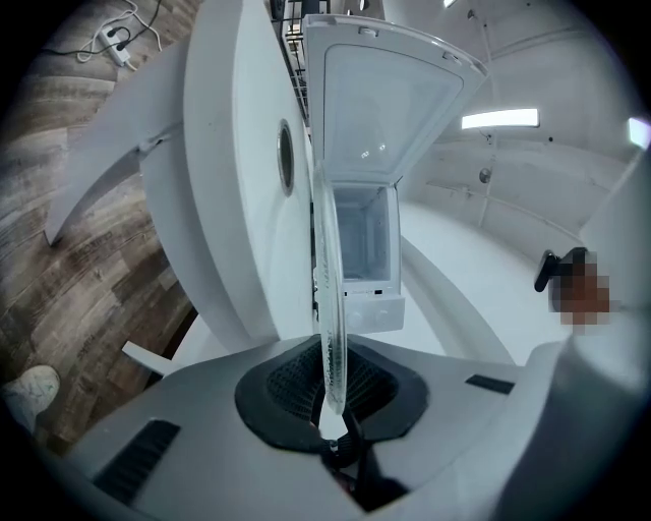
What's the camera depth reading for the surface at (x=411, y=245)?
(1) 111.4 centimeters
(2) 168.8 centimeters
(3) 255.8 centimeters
(1) 111.4 centimeters
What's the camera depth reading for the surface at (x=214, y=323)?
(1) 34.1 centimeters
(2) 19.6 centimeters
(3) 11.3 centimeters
(3) 11.3 centimeters
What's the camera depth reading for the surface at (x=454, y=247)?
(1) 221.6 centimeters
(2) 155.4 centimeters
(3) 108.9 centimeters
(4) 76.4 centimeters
(3) 108.9 centimeters
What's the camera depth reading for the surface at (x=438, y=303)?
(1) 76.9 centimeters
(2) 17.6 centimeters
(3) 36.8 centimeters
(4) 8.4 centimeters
(1) 76.9 centimeters
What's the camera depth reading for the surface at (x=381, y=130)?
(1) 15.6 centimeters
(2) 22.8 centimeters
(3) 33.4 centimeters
(2) 22.8 centimeters
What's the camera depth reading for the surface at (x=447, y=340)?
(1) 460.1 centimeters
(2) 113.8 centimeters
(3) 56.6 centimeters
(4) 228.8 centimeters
(3) 56.6 centimeters
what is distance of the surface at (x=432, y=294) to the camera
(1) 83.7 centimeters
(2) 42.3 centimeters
(1) 83.7 centimeters
